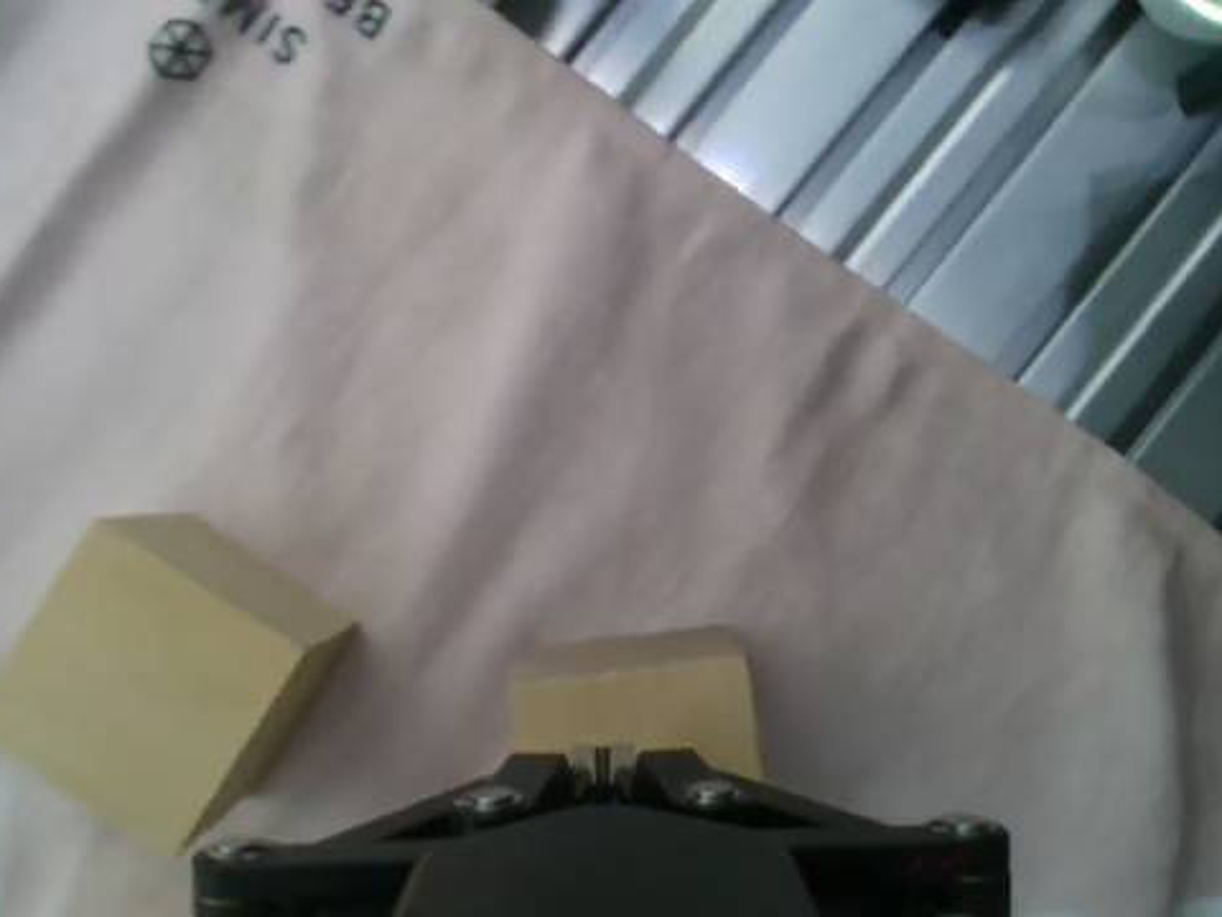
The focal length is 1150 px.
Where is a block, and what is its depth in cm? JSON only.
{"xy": [154, 686], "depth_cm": 27.7}
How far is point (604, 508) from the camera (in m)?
0.338
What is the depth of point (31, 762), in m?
0.277
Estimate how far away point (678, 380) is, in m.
0.339
